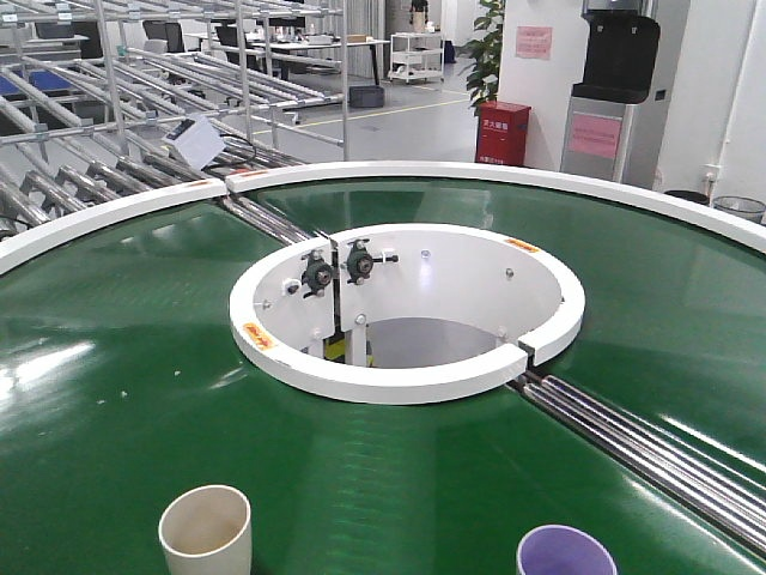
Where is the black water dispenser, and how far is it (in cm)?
(618, 121), 329.8 cm
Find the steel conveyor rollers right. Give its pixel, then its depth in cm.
(664, 462), 73.7 cm
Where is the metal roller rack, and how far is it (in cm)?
(113, 102), 233.0 cm
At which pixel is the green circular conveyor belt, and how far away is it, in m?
(127, 385), 0.882 m
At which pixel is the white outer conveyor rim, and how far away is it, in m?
(17, 242), 1.250 m
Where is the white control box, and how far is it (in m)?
(195, 143), 2.034 m
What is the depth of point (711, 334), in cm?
99.9
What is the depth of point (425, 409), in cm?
81.3
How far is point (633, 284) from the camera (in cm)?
117.9
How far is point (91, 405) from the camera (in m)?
0.84
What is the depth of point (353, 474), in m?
0.71
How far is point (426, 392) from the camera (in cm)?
80.8
